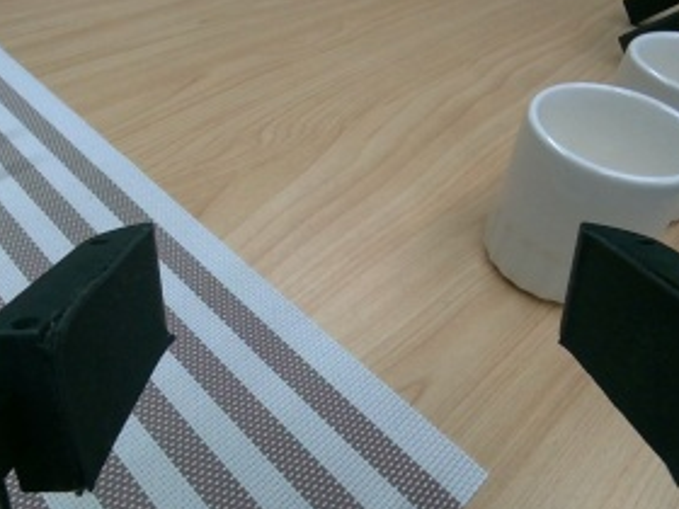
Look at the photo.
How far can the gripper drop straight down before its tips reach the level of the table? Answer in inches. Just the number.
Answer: 3.6
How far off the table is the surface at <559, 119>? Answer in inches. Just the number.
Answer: 2.2
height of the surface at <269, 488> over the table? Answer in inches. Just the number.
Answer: 0.0
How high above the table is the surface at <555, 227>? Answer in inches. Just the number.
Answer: 1.6
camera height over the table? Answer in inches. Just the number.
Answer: 6.6
